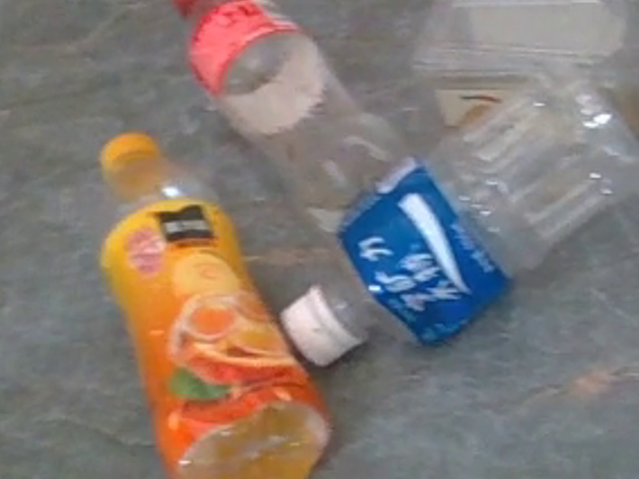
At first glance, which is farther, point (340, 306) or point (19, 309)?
point (19, 309)

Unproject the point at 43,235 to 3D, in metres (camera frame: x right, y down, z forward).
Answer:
(-0.154, -0.003, 0.510)

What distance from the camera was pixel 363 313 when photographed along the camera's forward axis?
0.365 m

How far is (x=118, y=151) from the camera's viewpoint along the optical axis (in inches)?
17.91

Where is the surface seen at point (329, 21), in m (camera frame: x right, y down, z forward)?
(0.007, -0.136, 0.545)

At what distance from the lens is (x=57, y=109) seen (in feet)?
1.915

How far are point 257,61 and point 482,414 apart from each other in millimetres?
211

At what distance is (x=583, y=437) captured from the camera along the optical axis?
0.330m

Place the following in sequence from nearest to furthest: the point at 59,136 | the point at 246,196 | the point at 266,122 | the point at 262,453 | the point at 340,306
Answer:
the point at 262,453 → the point at 340,306 → the point at 266,122 → the point at 246,196 → the point at 59,136

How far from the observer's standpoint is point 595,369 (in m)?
0.344

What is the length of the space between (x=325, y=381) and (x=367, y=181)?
0.089 metres

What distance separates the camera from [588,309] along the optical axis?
1.186ft

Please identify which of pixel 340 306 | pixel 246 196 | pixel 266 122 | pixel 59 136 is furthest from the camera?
pixel 59 136

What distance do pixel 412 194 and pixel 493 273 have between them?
45mm

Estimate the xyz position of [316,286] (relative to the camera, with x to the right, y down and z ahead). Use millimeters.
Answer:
(-1, 20, 379)

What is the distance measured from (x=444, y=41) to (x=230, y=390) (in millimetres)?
193

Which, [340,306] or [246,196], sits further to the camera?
[246,196]

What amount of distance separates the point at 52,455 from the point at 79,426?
0.017 metres

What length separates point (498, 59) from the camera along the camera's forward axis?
0.395 metres

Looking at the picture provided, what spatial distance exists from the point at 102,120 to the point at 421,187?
0.280 meters

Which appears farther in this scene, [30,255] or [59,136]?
[59,136]

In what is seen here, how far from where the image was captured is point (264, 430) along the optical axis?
1.072ft

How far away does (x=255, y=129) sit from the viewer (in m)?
0.449
